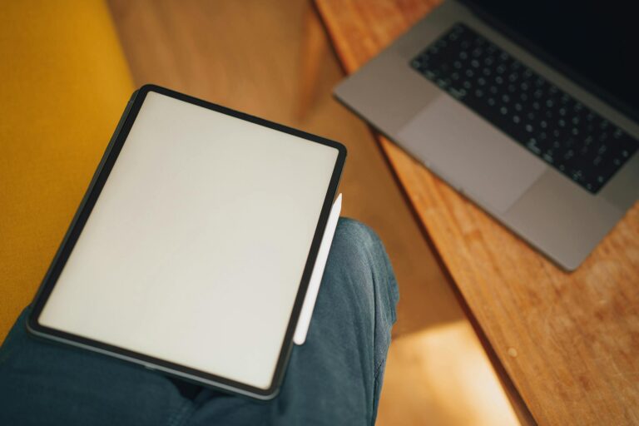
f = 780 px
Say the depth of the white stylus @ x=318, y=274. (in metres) Estimated at 0.741 m.
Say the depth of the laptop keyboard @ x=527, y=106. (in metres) Estimated at 0.940 m.
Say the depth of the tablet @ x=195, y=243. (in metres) Estimated at 0.725 m.
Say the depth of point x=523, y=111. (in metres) Estimated at 0.938 m.
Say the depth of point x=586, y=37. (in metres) Estimated at 0.892 m.
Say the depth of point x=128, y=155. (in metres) Estimated at 0.743 m.
